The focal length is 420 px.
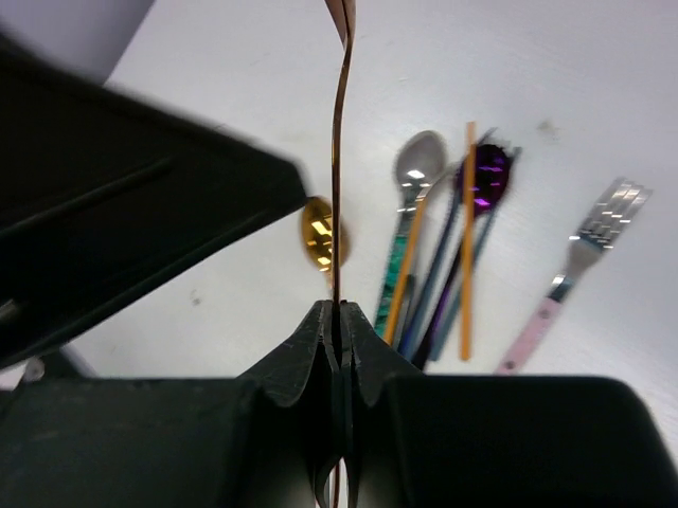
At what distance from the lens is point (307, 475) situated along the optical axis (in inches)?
2.46

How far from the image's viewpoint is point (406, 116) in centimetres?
37.4

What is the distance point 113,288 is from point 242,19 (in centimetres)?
44.8

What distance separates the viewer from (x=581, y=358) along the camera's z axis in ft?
0.987

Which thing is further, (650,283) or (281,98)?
(281,98)

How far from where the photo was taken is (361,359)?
0.293ft

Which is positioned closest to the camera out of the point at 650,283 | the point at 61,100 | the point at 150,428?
the point at 150,428

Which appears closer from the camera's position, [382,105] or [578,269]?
[578,269]

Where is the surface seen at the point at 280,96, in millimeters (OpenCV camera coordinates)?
(-56, -158, 423)

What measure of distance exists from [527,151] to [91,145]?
328 millimetres

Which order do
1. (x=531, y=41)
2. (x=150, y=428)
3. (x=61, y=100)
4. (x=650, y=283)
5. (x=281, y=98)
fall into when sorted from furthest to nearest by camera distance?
(x=281, y=98) > (x=531, y=41) > (x=650, y=283) > (x=61, y=100) > (x=150, y=428)

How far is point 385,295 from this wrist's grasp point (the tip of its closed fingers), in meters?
0.204

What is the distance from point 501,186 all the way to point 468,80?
0.352 feet

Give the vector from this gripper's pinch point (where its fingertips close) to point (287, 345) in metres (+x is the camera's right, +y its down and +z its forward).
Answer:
(-0.011, 0.001, -0.049)

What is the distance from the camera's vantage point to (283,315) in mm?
384

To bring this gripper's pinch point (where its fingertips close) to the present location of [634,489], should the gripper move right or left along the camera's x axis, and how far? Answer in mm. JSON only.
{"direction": "right", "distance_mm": 20}

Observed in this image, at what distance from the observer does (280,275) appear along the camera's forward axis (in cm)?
39.2

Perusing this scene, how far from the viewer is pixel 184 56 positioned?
0.475m

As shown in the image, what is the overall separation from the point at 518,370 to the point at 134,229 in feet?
0.985

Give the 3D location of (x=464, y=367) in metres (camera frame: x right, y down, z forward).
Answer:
(0.101, 0.090, 0.326)

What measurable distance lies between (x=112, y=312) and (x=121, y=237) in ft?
0.060

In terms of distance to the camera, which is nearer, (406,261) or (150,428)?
(150,428)

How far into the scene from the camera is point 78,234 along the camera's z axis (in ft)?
0.299

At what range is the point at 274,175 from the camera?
110 millimetres

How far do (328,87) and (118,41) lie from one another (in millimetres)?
339

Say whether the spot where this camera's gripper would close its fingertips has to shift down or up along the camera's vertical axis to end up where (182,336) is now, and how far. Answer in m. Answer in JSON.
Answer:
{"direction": "down", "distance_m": 0.063}

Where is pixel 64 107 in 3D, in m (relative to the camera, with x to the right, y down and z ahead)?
(-0.055, -0.030, 0.084)
